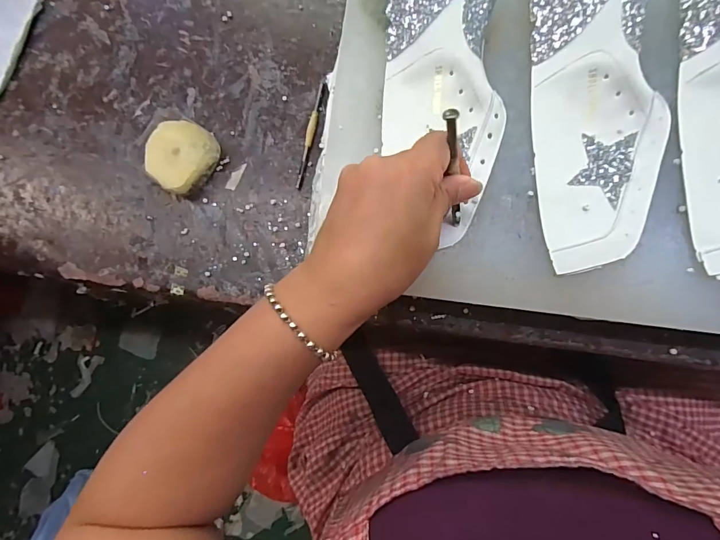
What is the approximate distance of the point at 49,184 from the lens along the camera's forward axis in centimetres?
40.6

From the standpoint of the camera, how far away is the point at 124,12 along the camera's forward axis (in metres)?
0.419

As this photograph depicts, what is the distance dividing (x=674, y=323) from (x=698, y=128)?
0.139 m

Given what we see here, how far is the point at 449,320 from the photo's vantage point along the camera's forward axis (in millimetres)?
348

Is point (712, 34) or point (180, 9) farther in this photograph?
point (180, 9)

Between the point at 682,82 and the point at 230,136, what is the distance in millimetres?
364

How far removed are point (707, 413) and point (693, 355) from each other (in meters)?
0.199

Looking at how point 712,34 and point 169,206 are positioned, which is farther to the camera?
point 169,206

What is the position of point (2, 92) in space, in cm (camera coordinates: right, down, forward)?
(-36.3, -18.0, 42.0)

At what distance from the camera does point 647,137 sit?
11.62 inches

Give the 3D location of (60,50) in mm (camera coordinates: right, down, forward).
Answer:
(-304, -223, 421)

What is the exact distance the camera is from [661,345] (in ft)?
1.069

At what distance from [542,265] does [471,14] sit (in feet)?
0.618

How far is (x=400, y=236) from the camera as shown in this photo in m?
0.230

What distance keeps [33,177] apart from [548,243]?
1.562 feet

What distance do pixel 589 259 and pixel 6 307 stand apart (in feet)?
5.060

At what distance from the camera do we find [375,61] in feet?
1.078

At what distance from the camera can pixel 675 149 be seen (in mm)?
296

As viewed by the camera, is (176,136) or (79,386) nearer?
(176,136)

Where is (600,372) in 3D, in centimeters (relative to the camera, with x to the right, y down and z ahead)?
(27.4, 11.7, 47.1)

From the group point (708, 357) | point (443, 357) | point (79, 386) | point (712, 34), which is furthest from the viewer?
point (79, 386)

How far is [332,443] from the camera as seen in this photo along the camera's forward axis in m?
0.461

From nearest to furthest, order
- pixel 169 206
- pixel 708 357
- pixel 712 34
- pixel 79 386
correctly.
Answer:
pixel 712 34 → pixel 708 357 → pixel 169 206 → pixel 79 386
